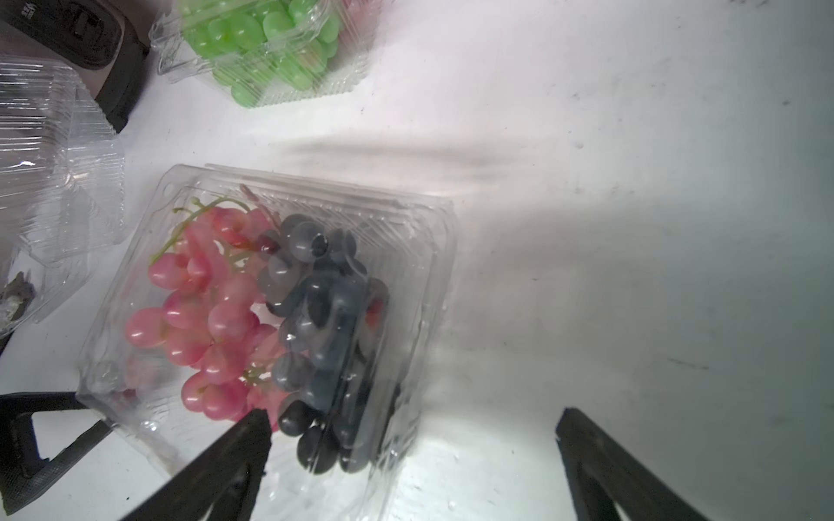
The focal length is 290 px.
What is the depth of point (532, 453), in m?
0.13
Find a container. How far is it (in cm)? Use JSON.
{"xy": [279, 51], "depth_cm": 18.5}
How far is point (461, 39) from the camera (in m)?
0.20
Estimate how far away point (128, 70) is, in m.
0.36
